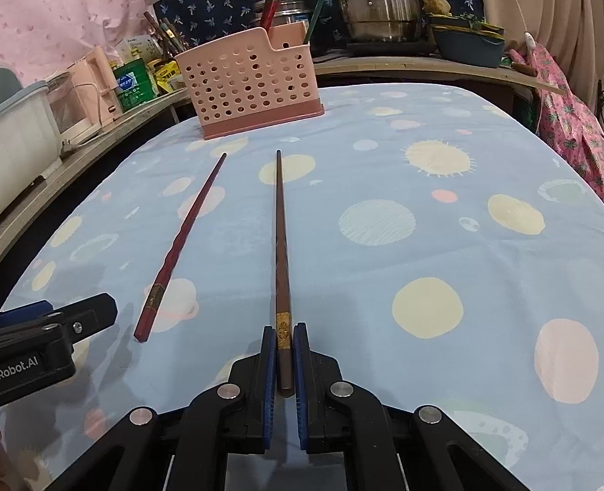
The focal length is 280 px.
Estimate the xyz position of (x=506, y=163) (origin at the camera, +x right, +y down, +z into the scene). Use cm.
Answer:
(19.0, -8.0, 20.7)

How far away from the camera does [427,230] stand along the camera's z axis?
0.163 meters

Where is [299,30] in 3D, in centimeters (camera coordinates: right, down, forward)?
(0.1, -31.8, 33.1)

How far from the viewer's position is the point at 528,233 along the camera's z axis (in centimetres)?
14.3

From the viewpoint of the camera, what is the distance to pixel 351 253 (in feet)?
0.532

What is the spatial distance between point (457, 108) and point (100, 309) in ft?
1.490

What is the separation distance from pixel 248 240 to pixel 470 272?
139 mm

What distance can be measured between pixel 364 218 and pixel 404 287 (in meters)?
0.061

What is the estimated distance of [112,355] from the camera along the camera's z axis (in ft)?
0.445

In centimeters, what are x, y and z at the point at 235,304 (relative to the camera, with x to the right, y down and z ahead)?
(-3.6, 3.2, 15.0)

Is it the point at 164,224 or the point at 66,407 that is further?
the point at 164,224

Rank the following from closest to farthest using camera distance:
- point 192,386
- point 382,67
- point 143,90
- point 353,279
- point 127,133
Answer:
point 192,386
point 353,279
point 127,133
point 382,67
point 143,90

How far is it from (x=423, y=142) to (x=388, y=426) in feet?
0.860

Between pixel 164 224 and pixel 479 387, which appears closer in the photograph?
pixel 479 387

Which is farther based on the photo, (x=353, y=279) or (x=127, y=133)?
(x=127, y=133)

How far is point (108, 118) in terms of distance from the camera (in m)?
0.630

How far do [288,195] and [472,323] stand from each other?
0.519 ft

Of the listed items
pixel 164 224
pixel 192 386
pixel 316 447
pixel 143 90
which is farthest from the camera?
pixel 143 90

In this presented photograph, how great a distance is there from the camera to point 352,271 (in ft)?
0.497

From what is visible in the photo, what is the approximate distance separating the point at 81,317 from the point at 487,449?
189mm

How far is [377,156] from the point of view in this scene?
0.798 feet

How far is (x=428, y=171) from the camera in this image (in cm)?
21.2

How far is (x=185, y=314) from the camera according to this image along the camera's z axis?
15.0 centimetres
